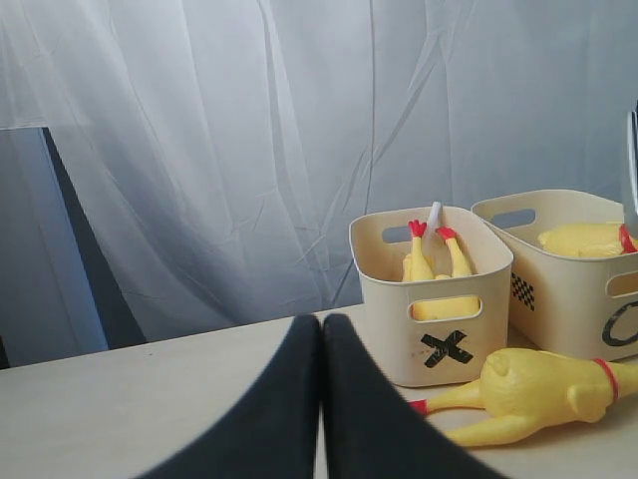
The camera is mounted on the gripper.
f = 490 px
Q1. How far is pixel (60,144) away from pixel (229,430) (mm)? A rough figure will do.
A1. 915 millimetres

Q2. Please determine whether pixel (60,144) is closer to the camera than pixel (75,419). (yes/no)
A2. no

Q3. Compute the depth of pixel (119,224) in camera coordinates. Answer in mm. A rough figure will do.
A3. 921 millimetres

